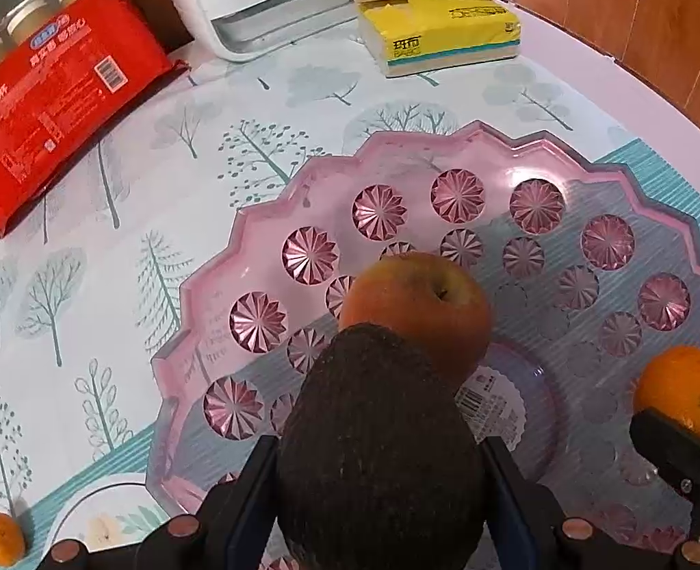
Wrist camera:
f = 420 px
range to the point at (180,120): 0.389 m
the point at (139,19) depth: 0.383 m
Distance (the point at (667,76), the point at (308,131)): 1.723 m
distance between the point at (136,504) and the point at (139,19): 0.498 m
